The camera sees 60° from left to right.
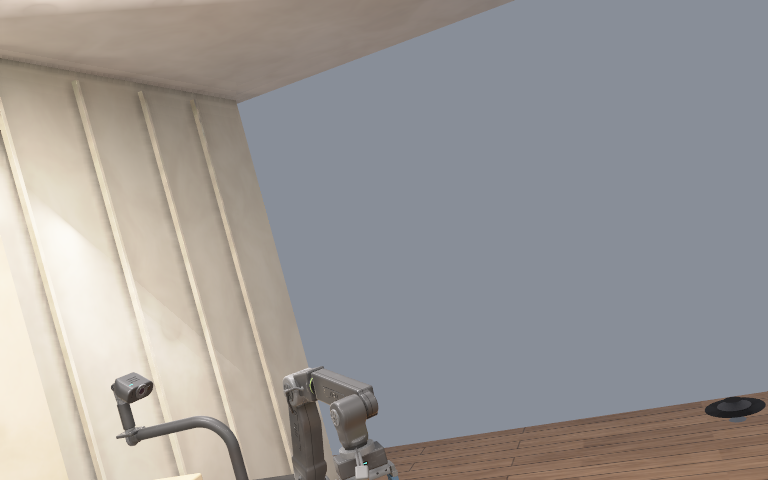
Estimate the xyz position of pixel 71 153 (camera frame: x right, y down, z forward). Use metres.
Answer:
(-1.513, -0.419, 3.218)

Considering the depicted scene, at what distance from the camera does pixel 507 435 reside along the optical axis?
479.8 centimetres

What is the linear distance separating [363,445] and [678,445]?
3240 millimetres

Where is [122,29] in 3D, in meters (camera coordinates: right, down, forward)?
(-1.186, -0.955, 3.015)

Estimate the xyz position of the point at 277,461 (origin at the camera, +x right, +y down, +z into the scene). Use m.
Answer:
(-0.670, 1.394, 4.184)

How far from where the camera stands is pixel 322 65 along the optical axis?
4509 millimetres

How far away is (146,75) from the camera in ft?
12.259

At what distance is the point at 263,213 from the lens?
188.19 inches

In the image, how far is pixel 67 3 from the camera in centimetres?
262.1

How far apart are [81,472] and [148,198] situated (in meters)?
1.475

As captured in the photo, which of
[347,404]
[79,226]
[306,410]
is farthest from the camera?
[79,226]

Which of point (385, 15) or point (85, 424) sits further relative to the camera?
point (385, 15)

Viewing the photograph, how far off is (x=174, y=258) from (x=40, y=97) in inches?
42.54

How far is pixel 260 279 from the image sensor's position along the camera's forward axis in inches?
178.13

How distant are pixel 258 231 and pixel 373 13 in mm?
1732

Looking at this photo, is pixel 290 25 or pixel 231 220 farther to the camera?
pixel 231 220

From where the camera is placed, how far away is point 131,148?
3631 millimetres

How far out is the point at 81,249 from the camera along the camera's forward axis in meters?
3.129

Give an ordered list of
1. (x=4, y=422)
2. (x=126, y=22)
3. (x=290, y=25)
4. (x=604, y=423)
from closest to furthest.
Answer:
(x=4, y=422) < (x=126, y=22) < (x=290, y=25) < (x=604, y=423)

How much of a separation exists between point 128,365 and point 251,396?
103.4cm

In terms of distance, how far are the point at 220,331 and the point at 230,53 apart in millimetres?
1617

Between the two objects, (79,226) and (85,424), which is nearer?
(85,424)

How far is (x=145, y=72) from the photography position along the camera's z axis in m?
3.682
